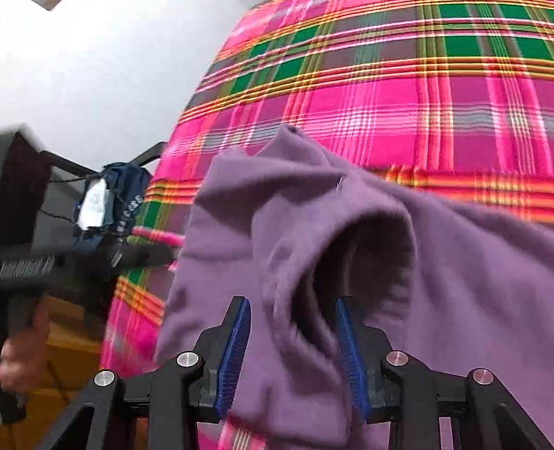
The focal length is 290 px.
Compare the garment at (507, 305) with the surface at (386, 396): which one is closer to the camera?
surface at (386, 396)

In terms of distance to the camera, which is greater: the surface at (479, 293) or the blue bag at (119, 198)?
blue bag at (119, 198)

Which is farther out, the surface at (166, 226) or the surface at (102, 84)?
surface at (102, 84)

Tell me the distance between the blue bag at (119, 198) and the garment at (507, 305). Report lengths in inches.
33.0

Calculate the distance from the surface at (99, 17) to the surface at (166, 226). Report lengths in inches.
46.0

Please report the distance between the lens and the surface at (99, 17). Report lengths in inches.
31.5

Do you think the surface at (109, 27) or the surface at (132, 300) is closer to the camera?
surface at (132, 300)

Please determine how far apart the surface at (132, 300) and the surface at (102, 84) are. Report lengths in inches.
38.5

